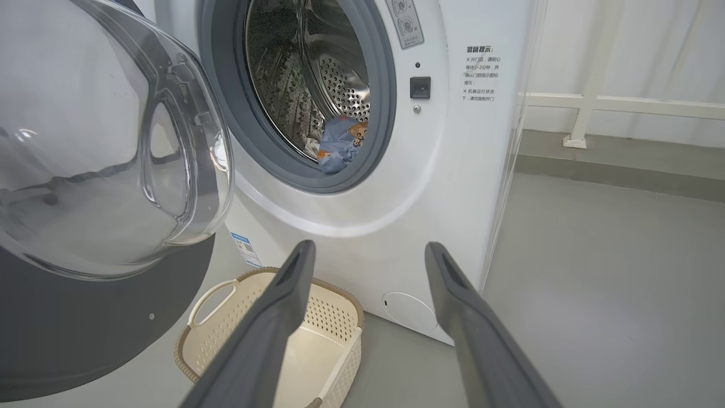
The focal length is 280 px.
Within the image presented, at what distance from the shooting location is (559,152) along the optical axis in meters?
0.85

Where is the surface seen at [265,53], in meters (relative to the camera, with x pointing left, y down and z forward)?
(0.188, -0.288, 0.541)

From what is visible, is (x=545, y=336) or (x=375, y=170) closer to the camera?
(x=375, y=170)

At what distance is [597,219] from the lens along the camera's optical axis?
705 mm

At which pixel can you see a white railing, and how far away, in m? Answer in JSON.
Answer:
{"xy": [595, 102], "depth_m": 0.806}

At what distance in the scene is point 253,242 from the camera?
1.992 feet

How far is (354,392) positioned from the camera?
0.45m

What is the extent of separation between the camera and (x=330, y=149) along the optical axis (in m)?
0.47

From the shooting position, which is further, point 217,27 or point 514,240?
point 514,240

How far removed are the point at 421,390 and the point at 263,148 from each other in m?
0.47

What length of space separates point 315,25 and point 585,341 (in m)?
0.80

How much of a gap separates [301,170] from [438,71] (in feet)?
0.87

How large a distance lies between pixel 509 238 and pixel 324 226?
0.48 metres

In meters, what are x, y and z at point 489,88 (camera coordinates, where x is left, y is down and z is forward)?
(-0.112, -0.098, 0.242)

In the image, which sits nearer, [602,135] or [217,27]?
[217,27]

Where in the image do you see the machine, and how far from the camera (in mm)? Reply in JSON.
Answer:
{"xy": [453, 170], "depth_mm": 300}

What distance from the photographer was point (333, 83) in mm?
650

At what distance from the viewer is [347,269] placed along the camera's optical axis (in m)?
0.49

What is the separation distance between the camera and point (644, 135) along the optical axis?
88.3 centimetres
